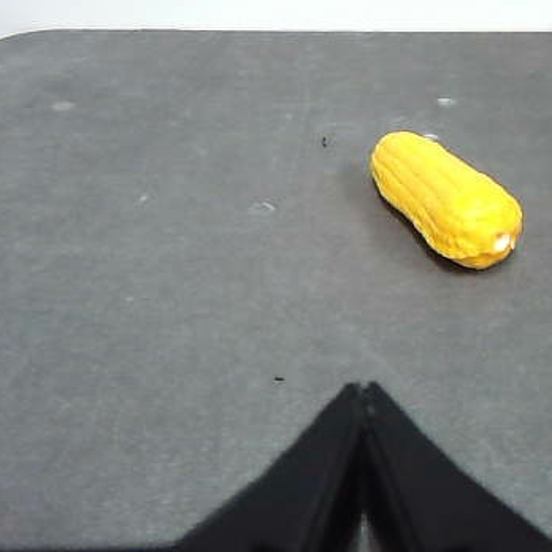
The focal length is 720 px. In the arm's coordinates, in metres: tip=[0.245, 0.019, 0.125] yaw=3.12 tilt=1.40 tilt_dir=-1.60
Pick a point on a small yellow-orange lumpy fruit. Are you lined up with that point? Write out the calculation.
Small yellow-orange lumpy fruit: at (444, 199)
Spot straight below the gripper: below the image
Gap right in the image ≈ 0.044 m
Gap up in the image ≈ 0.242 m
Image right, in the arm's axes = (cos(yaw), sin(yaw)) = (cos(3.12), sin(3.12)) = (-1.000, 0.022)
Image up, in the arm's axes = (-sin(yaw), cos(yaw)) = (-0.022, -1.000)
Move = gap right × image right + gap up × image up = 0.044 × (-1.000, 0.022) + 0.242 × (-0.022, -1.000) = (-0.049, -0.241) m
New position = tip + move = (0.245, 0.019) + (-0.049, -0.241) = (0.196, -0.222) m
Length of the move = √((-0.049)² + (-0.241)²) = 0.246 m
Lined up (within 0.02 m)? 0.246 ≥ 0.02, so no
